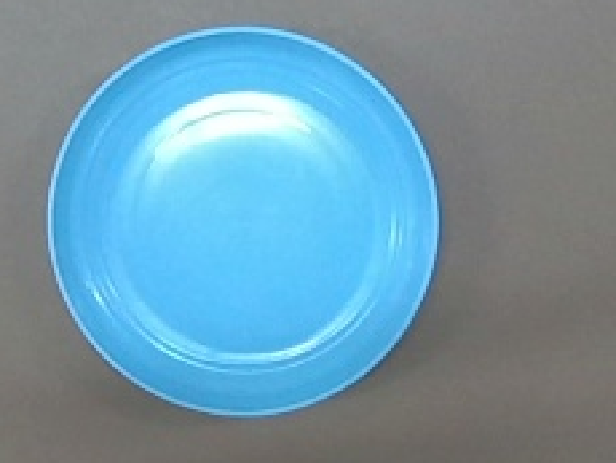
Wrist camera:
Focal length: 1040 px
> Grasp planning: width of the blue plate? [millimetres] A rough figure will do.
197 mm
